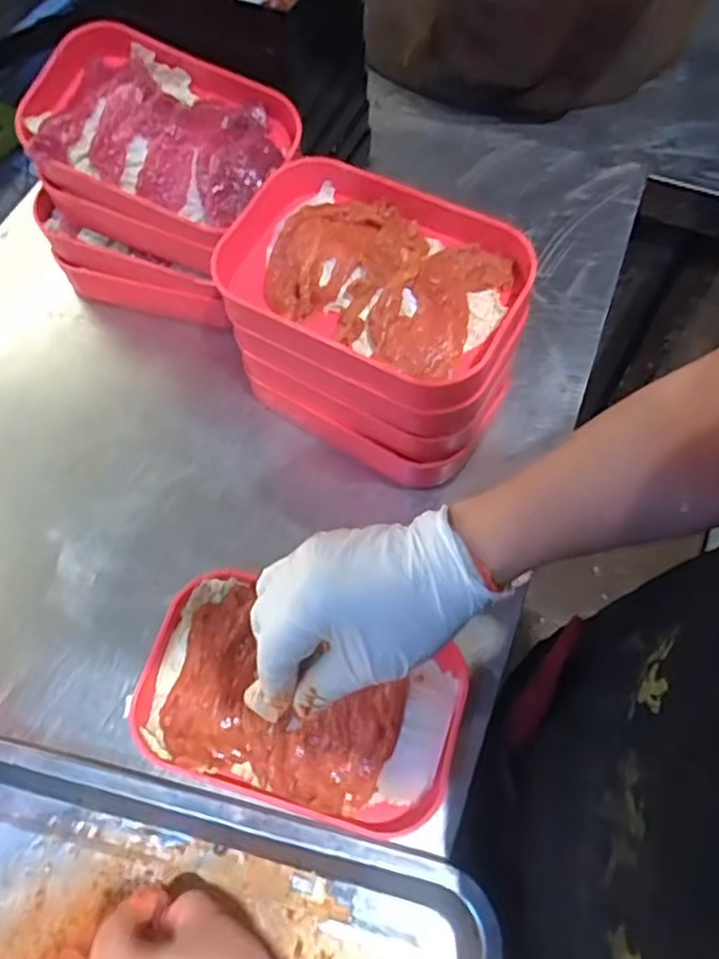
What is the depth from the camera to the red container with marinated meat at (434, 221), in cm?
43.6
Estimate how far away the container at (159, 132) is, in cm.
50.0
